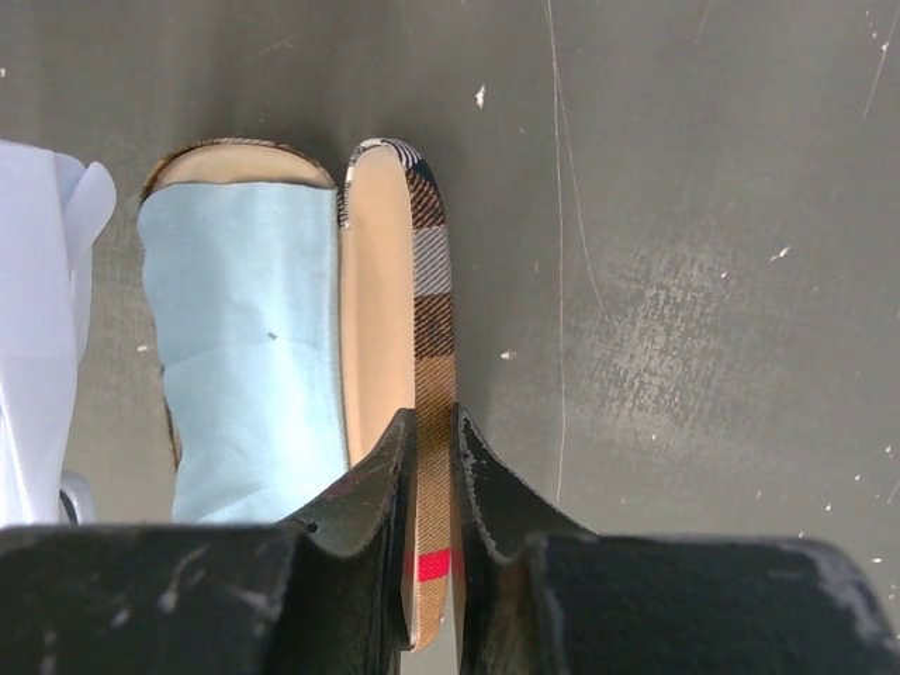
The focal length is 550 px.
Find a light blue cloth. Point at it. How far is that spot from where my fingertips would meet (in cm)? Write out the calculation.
Where the fingertips would meet: at (436, 417), depth ≈ 14.9 cm
Light blue cloth: at (246, 366), depth ≈ 18.1 cm
Forward = object depth − fingertip depth = 18.1 − 14.9 = 3.2 cm
Right of the fingertips ≈ -6.3 cm
Down from the fingertips ≈ -1.2 cm
Total distance = √(forward² + right² + down²) = √(3.2² + (-6.3)² + (-1.2)²) = 7.2 cm
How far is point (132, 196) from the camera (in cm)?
20.1
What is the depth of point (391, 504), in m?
0.087
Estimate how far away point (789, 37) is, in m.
0.167
